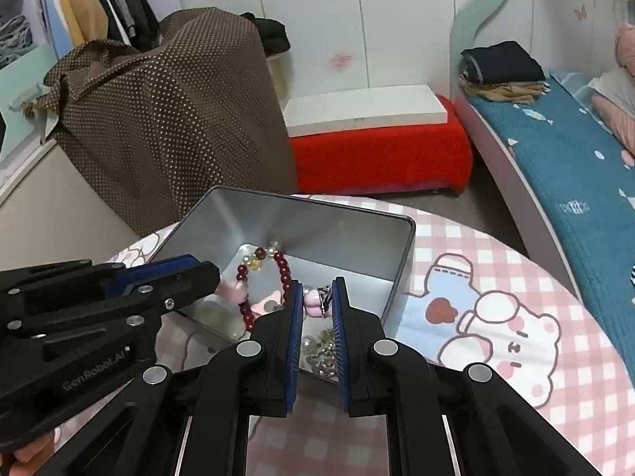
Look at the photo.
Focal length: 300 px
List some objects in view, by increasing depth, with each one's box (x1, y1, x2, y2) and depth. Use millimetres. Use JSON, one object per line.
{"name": "gray metal tray", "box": [151, 187, 415, 342], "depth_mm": 206}
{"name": "red bead bracelet", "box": [237, 247, 292, 332], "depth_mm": 208}
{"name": "brown polka dot cloth", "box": [32, 8, 297, 236], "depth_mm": 597}
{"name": "dark folded clothing", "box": [461, 41, 545, 85], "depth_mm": 867}
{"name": "brown folded clothing", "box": [459, 76, 547, 105], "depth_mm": 880}
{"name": "dark folded clothing", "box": [241, 12, 291, 56], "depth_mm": 1005}
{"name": "red cloth", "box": [290, 95, 472, 195], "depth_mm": 1098}

